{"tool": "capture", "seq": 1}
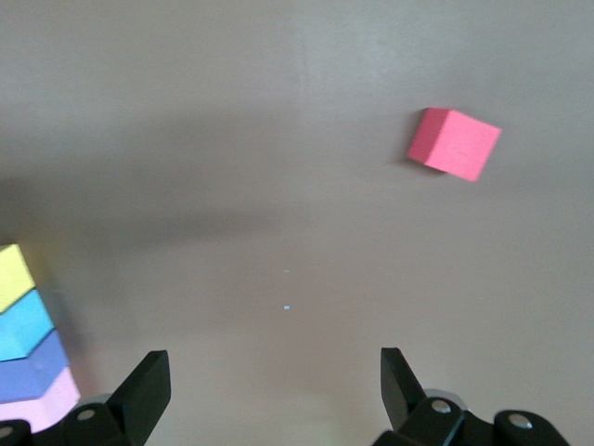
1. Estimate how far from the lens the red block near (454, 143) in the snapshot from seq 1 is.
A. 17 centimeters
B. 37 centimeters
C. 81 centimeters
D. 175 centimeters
B
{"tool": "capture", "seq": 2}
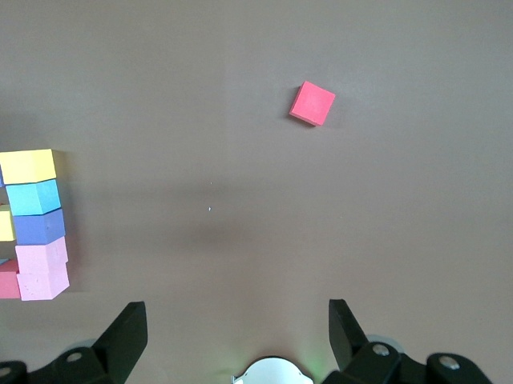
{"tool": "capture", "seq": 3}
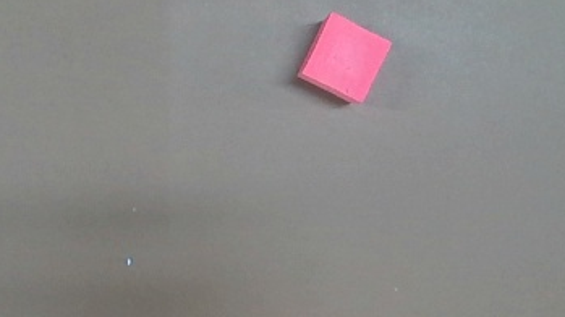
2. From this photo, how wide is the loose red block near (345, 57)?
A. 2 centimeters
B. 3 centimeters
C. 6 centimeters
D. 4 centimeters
C
